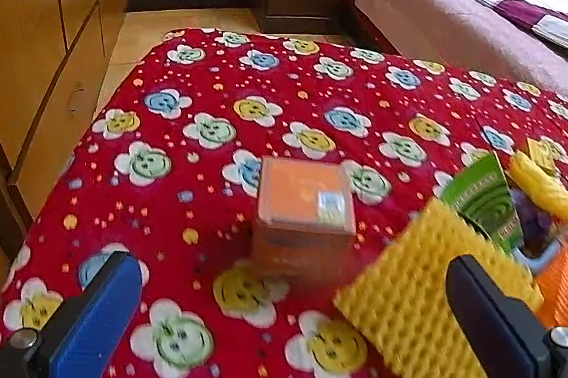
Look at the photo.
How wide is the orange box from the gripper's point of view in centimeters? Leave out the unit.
4.3

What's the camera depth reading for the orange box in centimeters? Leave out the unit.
16.5

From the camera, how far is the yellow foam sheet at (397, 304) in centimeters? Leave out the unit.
16.6

